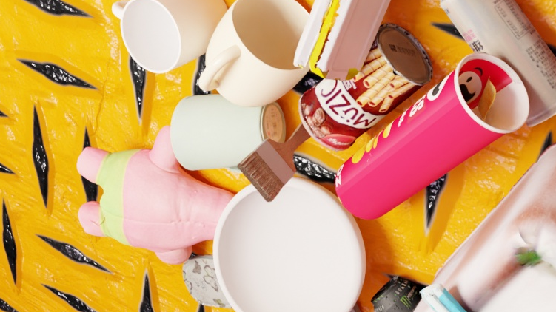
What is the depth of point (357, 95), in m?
0.615
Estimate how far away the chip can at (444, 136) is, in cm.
61.1
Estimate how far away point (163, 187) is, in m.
0.782
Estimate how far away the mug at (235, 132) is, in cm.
75.3
